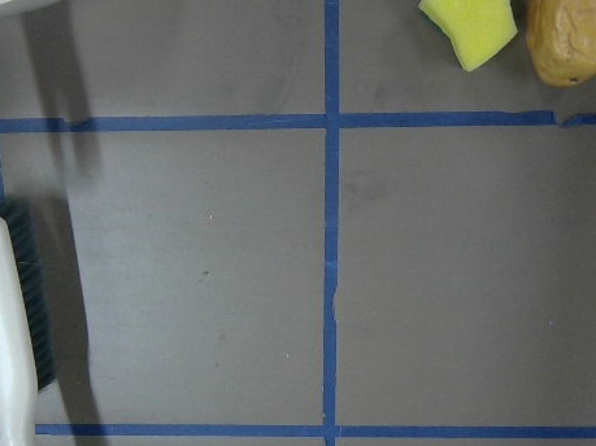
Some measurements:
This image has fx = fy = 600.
1. In three-dimensional space, how far apart are the surface at (x=403, y=199) and the surface at (x=418, y=271) (millimetres)?
55 mm.
2. The surface at (x=418, y=271) closer than 300 mm to the lens? (Y/N)
N.
3. What's the distance from my viewpoint to the surface at (x=17, y=21) (millimetres)?
418 mm.
4. Tell me how far into the scene the surface at (x=465, y=195) sits, measured from the camera. Give it in millimetres.
431 mm.
5. What distance separates the surface at (x=246, y=291) from the camera (millimetres)?
444 mm.
